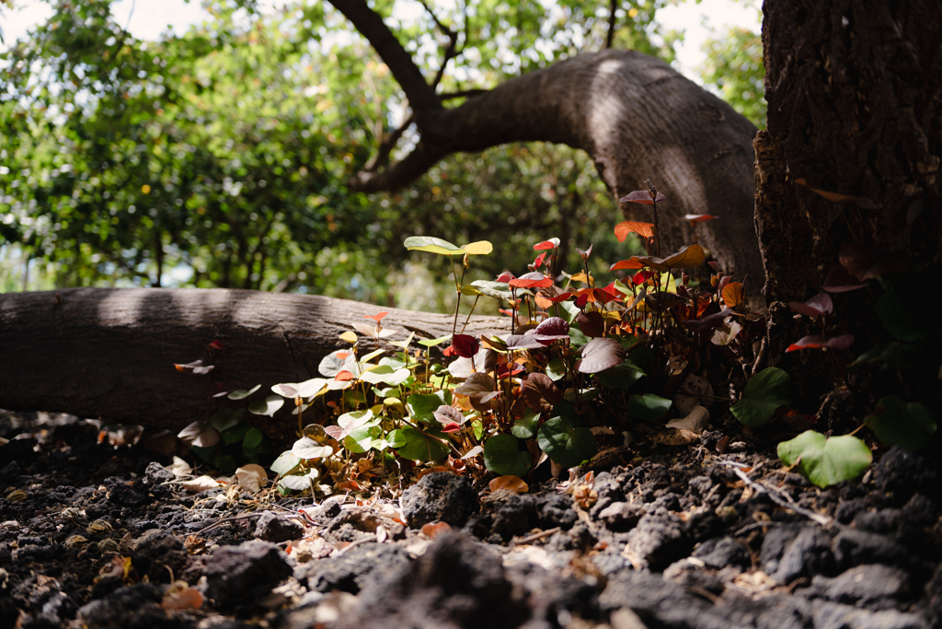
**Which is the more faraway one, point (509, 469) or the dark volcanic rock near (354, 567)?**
Point (509, 469)

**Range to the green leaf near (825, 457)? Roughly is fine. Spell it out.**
Three hundred forty-seven millimetres

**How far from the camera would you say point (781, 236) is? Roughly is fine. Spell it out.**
Four hundred thirty-nine millimetres

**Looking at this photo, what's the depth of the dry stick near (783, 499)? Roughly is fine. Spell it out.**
Three hundred fifty-eight millimetres

